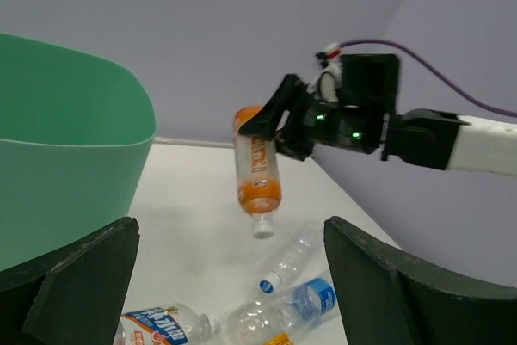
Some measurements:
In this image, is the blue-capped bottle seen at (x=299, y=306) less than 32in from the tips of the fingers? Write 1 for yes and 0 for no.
1
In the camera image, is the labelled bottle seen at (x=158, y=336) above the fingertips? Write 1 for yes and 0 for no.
0
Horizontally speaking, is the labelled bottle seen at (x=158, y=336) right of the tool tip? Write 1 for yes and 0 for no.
0
